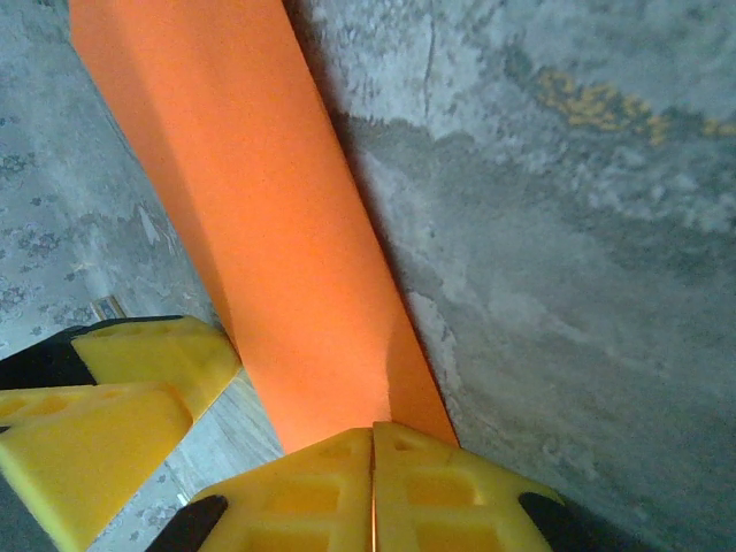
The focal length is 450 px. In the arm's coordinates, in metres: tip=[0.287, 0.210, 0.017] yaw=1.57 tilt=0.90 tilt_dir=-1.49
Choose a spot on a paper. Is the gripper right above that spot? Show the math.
Paper: pixel (265, 230)
Where the gripper would land: (388, 437)
Gap right in the picture: about -0.037 m
Gap up in the picture: about 0.036 m
Picture right, in the arm's axes = (cos(yaw), sin(yaw)) = (cos(1.57), sin(1.57)) = (0.001, 1.000)
Picture up, in the arm's axes = (-sin(yaw), cos(yaw)) = (-1.000, 0.001)
Move = gap right * picture right + gap up * picture up = -0.037 * (0.001, 1.000) + 0.036 * (-1.000, 0.001) = (-0.036, -0.037) m
Goal = tip + move = (0.287, 0.210) + (-0.036, -0.037) = (0.251, 0.173) m
Length of the move = sqrt((-0.036)^2 + (-0.037)^2) = 0.052 m
Lined up (within 0.02 m)? 0.052 >= 0.02, so no
